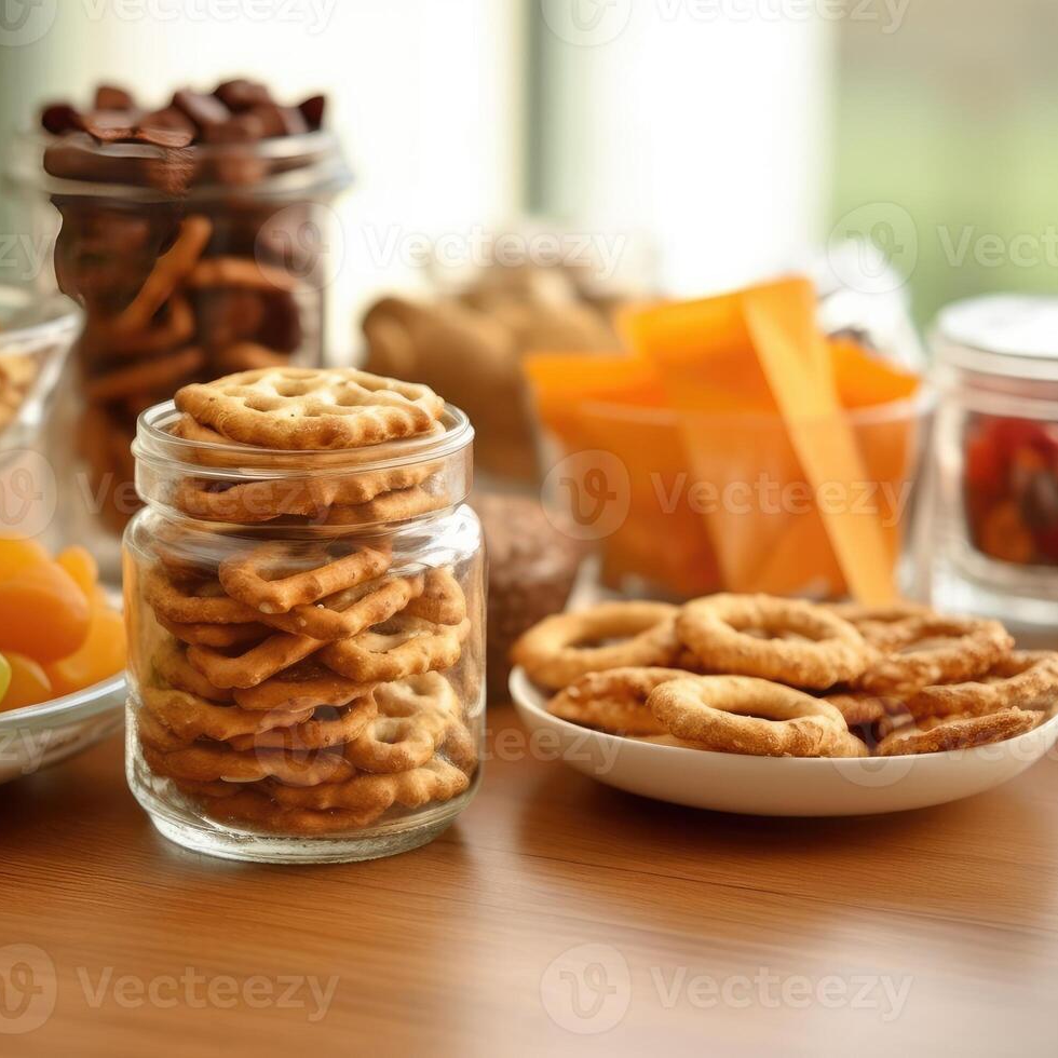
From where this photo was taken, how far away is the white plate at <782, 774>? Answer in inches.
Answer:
28.0
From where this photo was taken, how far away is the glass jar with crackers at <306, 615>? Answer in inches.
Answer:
26.6
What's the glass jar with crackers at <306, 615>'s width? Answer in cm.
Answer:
9.1
